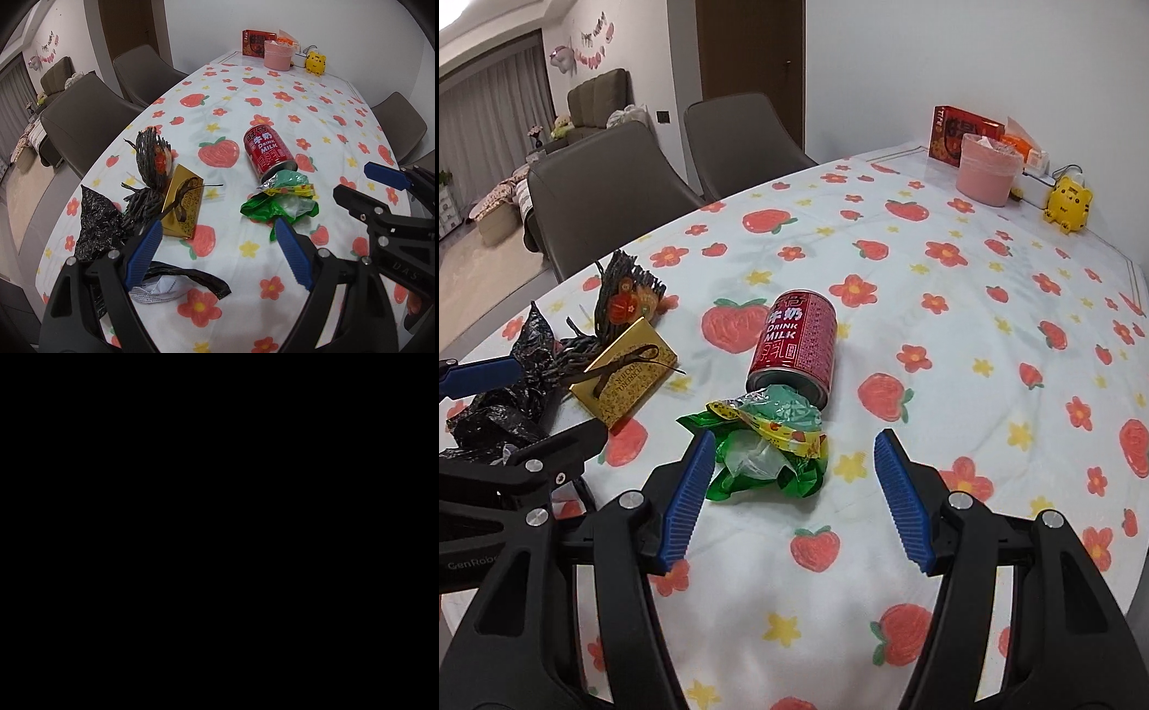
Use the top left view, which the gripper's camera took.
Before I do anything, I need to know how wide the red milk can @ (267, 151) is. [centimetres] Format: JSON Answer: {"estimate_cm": 6.0}
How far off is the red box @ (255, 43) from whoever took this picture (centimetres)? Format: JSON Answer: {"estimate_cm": 67.8}
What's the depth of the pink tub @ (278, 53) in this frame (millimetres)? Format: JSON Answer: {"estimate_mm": 541}
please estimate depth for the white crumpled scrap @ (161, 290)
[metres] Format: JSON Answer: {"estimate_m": 0.148}
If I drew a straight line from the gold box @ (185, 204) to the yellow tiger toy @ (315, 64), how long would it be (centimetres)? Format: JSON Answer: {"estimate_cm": 89.1}
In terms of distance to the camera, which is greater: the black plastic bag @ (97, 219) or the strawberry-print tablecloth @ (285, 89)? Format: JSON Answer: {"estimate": "strawberry-print tablecloth"}
